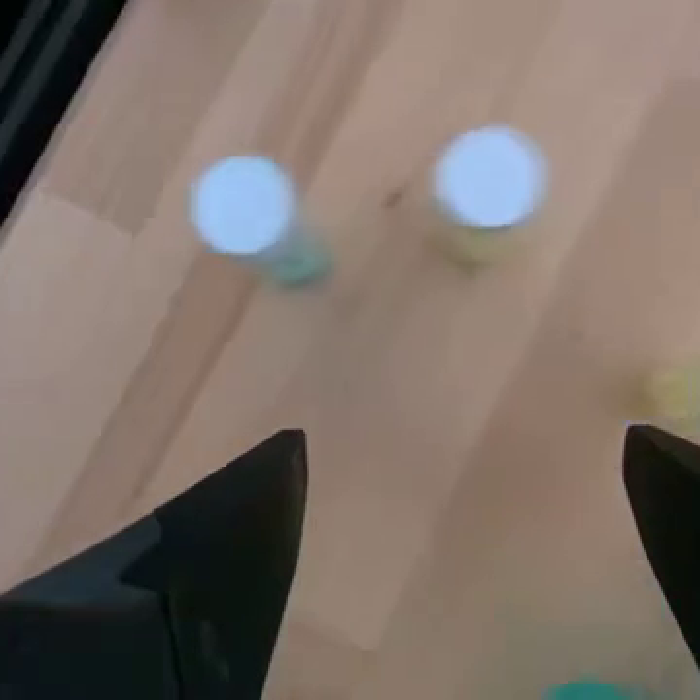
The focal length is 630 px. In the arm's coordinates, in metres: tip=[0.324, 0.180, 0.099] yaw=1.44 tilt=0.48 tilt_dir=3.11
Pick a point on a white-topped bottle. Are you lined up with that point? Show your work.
White-topped bottle: pixel (245, 207)
Where the gripper would land: (457, 440)
Offset right in the image ≈ -0.055 m
Offset up in the image ≈ 0.060 m
Image right, in the arm's axes = (cos(yaw), sin(yaw)) = (cos(1.44), sin(1.44)) = (0.130, 0.991)
Image up, in the arm's axes = (-sin(yaw), cos(yaw)) = (-0.991, 0.130)
Move = offset right × image right + offset up × image up = -0.055 × (0.130, 0.991) + 0.060 × (-0.991, 0.130) = (-0.067, -0.047) m
New position = tip + move = (0.324, 0.180) + (-0.067, -0.047) = (0.257, 0.133) m
Distance to move = √((-0.067)² + (-0.047)²) = 0.082 m
Lined up (within 0.02 m)? 0.082 ≥ 0.02, so no
